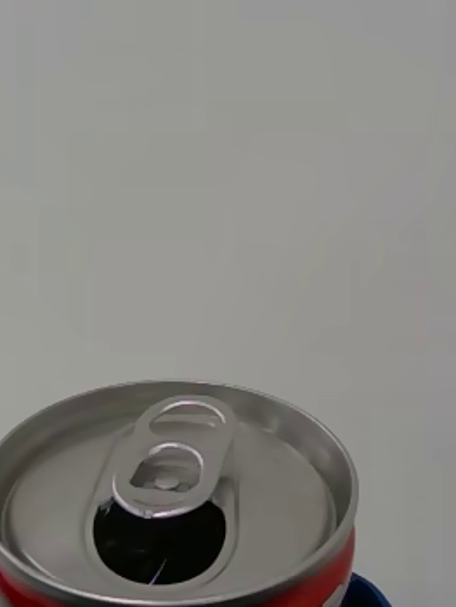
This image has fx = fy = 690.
Q: Which of the spot at (163,176) and the spot at (437,51) is at the front, depth-wise?
A: spot at (437,51)
Q: What's the camera depth reading for the spot at (285,191)? (Unit: inches)
A: 11.9
Q: What's the distance from my viewpoint to the spot at (401,84)? (Unit: inches)
A: 10.3
Q: Is the spot at (108,4) farther from the camera than the spot at (436,444), or is it the other way around?
A: spot at (108,4)
